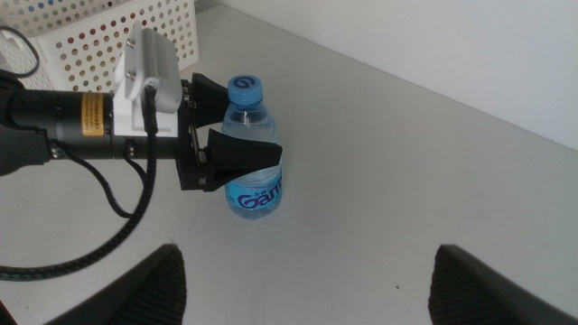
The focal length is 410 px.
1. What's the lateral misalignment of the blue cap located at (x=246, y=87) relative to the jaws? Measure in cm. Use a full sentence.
The side-to-side move that centers the gripper on the blue cap located at (x=246, y=87) is 4.5 cm left.
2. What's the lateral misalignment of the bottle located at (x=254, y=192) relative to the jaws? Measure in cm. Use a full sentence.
The side-to-side move that centers the gripper on the bottle located at (x=254, y=192) is 4.2 cm left.
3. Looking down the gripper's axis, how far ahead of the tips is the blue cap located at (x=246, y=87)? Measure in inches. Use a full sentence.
The gripper's remaining advance to be level with the blue cap located at (x=246, y=87) is 10.4 in.
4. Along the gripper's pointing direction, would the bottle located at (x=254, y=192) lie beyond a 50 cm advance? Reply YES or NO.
NO.
